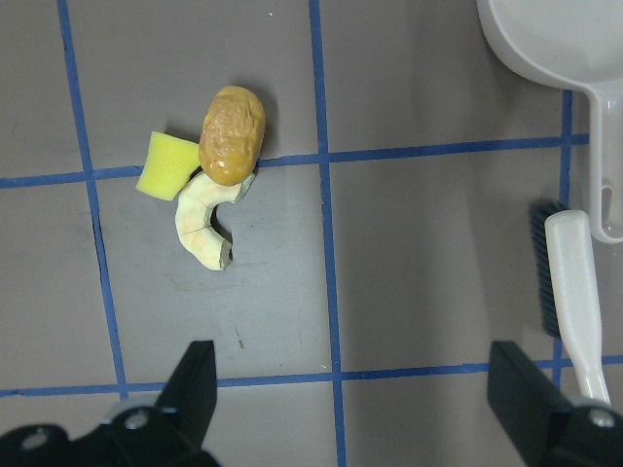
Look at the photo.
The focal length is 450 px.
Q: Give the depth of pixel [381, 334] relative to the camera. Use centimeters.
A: about 47 cm
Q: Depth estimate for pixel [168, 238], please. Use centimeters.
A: about 46 cm
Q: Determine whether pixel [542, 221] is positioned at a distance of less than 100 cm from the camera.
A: yes
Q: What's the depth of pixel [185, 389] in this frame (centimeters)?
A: about 11 cm
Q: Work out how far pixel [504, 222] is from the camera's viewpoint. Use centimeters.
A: about 46 cm
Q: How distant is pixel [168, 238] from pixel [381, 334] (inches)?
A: about 10 in
